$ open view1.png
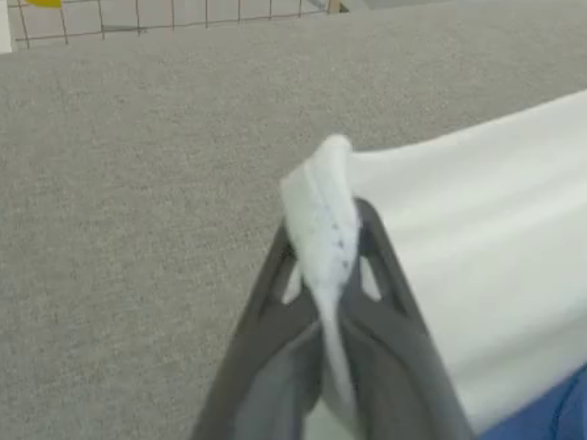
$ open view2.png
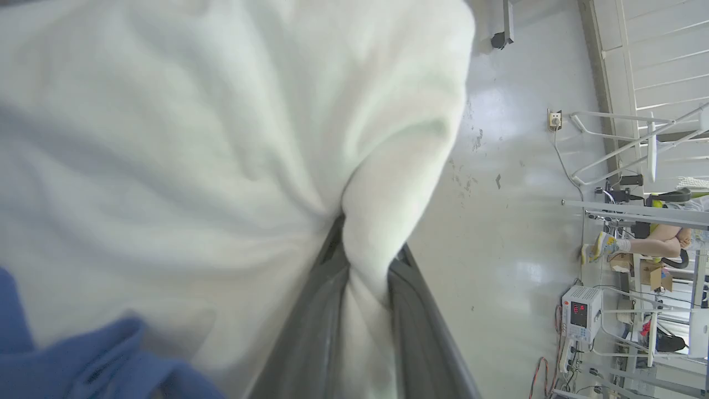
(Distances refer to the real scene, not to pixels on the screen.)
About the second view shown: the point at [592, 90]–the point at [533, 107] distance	120.1 centimetres.
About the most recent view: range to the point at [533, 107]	128.6 centimetres.
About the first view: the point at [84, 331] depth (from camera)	23.5 centimetres.
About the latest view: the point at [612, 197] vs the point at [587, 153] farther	The point at [612, 197].
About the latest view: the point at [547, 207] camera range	140.3 centimetres.
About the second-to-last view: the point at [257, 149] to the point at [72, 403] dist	14.5 centimetres.
